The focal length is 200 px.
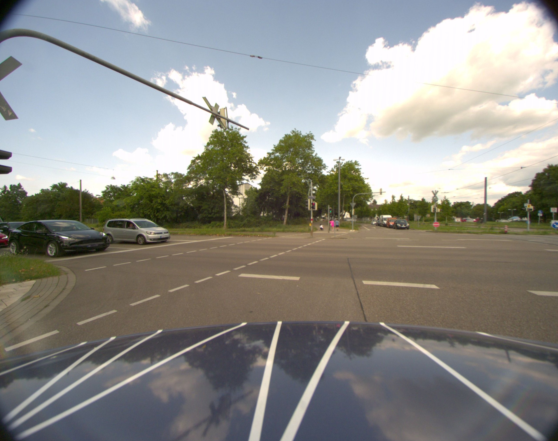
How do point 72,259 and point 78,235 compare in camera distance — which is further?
point 78,235

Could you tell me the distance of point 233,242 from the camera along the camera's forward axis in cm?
1381

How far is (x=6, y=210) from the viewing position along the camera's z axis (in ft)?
189

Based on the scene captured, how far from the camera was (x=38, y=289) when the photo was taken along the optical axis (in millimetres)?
5042

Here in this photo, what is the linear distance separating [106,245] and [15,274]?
13.6 ft

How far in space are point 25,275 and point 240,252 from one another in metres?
6.80

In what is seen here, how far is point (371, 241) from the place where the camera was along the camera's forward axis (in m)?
13.8

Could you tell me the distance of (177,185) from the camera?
103 ft

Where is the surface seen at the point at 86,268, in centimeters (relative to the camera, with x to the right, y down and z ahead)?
(-675, 169, 703)

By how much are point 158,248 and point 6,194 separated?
347ft

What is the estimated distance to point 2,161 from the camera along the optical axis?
3.53 metres

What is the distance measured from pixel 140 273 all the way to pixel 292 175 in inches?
845

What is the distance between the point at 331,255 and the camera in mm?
8772

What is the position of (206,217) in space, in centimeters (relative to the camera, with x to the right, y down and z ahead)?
(-1175, -54, 3256)

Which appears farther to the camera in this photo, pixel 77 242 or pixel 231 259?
pixel 77 242

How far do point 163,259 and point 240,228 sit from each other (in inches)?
936

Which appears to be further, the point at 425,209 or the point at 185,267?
the point at 425,209

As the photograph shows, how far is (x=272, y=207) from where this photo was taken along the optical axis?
36657 millimetres

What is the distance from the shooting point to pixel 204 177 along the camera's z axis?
1352 inches

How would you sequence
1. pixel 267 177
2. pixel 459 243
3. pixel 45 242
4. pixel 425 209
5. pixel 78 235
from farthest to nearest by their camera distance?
pixel 425 209
pixel 267 177
pixel 459 243
pixel 78 235
pixel 45 242

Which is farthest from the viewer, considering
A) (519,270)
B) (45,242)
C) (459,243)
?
(459,243)

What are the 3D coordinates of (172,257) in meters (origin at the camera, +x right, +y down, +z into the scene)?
(-4.69, 1.64, 8.77)

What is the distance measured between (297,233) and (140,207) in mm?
25857
